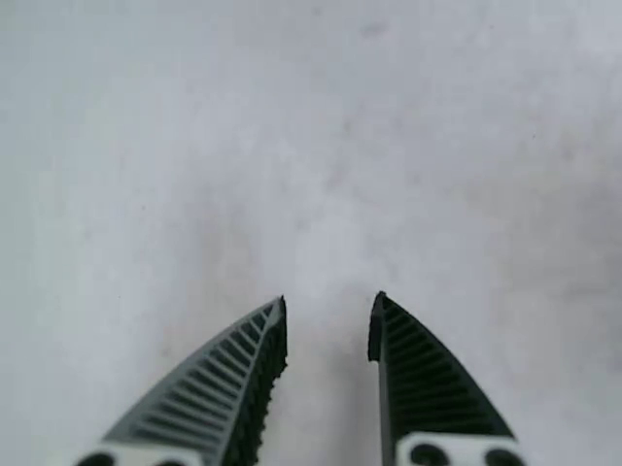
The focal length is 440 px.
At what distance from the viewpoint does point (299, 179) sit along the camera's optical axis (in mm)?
158

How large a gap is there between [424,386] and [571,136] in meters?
0.086

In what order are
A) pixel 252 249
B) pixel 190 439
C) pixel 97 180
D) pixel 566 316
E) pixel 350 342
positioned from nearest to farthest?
pixel 190 439 → pixel 566 316 → pixel 350 342 → pixel 252 249 → pixel 97 180

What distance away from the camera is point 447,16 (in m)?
0.150

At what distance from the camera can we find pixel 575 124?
0.415 ft

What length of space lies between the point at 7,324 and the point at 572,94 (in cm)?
24.1

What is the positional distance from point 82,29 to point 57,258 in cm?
12.3

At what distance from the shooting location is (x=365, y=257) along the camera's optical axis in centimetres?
14.2

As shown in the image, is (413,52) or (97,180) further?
(97,180)

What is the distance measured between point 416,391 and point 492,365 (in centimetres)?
4.3

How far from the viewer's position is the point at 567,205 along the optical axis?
123mm

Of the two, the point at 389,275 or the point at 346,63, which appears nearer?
the point at 389,275

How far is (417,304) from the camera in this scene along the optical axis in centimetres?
13.3

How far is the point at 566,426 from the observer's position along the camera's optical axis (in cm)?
11.1

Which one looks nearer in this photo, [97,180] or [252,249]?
[252,249]

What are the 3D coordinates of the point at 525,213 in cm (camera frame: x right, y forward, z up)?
(6.1, 12.6, 0.6)

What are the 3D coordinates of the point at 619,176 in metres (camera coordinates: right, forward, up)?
(0.084, 0.119, 0.016)

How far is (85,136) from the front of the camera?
0.210 m

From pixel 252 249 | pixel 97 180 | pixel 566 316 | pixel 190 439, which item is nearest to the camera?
pixel 190 439

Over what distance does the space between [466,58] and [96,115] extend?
0.548 feet

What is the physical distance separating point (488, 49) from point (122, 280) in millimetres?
160

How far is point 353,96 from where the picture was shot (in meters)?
0.158

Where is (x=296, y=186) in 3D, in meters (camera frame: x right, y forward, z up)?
(-0.005, 0.158, 0.017)
